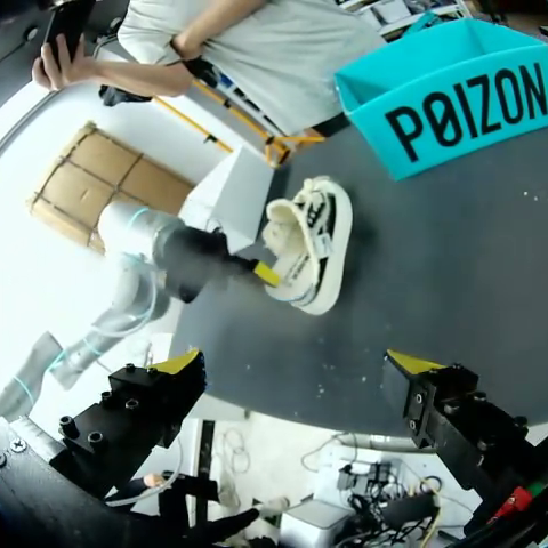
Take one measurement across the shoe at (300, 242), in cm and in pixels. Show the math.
Physical size ≈ 14.0 cm
Opposite edges: (263, 237), (346, 249)
Apparent size = √((346 - 263)² + (249 - 237)²) = 84 px
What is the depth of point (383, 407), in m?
0.243
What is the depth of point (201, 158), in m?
1.869
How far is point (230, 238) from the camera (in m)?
0.610
